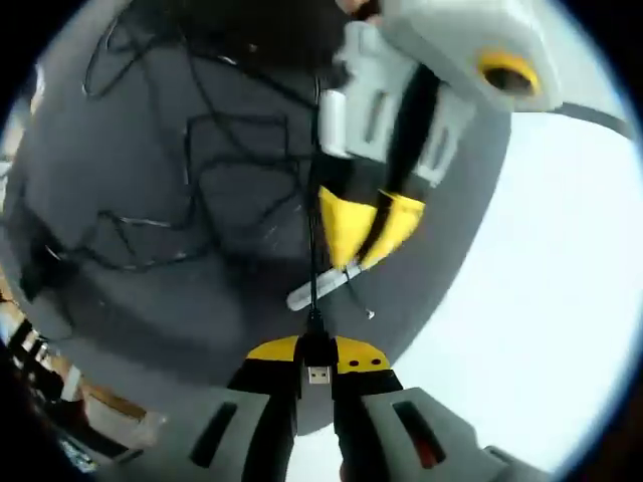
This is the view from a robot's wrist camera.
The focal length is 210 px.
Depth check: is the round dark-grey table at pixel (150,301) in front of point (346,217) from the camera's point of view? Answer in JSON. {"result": false}
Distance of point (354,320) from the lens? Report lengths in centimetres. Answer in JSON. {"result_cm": 25.3}
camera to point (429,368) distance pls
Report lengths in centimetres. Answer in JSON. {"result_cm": 29.4}
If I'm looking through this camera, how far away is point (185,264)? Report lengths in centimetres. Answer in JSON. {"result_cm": 15.0}
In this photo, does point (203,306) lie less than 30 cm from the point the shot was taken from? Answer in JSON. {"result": true}
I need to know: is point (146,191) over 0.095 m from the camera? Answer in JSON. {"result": true}
